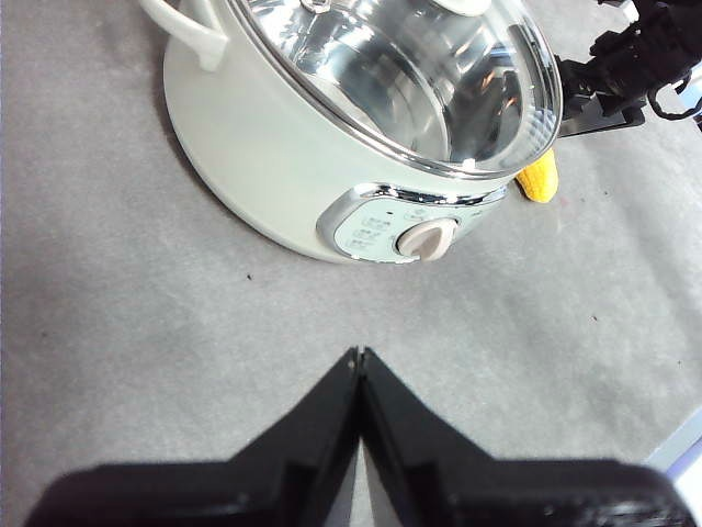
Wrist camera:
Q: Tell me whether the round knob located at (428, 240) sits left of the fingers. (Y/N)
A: N
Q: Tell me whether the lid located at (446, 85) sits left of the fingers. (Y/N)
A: N
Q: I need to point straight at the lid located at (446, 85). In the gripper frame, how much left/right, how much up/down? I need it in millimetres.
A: right by 71; up by 66
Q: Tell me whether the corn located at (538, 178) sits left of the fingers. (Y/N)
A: N
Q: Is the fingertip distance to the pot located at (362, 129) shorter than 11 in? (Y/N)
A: Y
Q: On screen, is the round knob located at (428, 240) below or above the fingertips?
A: above
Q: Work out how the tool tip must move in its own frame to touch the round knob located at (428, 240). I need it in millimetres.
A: right by 42; down by 21; forward by 174
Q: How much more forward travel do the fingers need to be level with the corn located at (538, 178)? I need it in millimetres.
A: 394
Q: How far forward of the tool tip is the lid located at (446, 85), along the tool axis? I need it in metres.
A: 0.317
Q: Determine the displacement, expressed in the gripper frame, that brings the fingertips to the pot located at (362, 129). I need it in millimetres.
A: right by 2; up by 48; forward by 137
